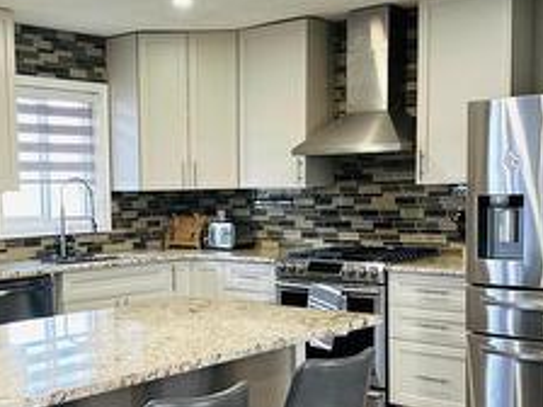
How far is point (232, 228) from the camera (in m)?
5.867
